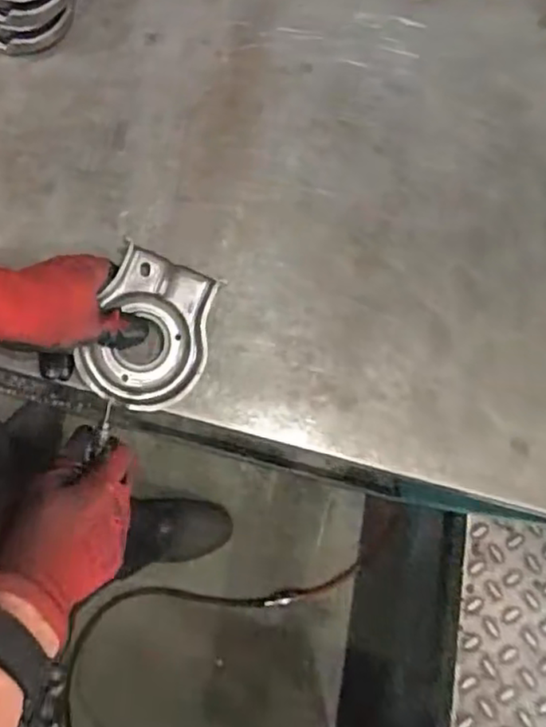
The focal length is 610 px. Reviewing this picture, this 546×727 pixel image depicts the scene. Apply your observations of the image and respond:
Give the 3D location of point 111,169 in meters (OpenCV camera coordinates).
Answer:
(-0.147, -0.178, 0.506)

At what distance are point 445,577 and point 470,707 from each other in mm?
273

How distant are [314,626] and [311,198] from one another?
35.52 inches

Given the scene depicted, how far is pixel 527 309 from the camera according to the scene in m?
0.578

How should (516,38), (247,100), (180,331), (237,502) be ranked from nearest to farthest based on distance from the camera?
(180,331) < (247,100) < (516,38) < (237,502)

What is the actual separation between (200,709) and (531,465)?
2.840ft

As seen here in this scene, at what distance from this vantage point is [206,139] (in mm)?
528

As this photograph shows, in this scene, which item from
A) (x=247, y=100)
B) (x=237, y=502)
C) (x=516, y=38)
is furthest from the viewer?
(x=237, y=502)

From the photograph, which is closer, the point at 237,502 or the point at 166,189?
the point at 166,189

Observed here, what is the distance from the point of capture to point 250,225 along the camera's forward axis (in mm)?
526

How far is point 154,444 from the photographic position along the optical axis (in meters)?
1.209

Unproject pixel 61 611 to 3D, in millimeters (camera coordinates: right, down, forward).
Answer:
(-142, 154, 413)

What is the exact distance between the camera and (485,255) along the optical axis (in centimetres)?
57.5

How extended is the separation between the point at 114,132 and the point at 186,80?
87 millimetres

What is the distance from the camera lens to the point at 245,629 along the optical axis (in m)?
1.215

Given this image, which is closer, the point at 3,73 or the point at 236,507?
the point at 3,73

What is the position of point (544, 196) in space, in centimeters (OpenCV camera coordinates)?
(24.1, -16.5, 59.9)

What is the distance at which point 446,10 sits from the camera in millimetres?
605

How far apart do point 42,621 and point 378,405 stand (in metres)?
0.290

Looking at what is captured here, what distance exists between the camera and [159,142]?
1.706 ft

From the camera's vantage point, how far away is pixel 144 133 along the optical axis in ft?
1.698

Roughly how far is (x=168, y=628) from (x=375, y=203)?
3.045ft

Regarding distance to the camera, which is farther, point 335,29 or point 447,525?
point 447,525
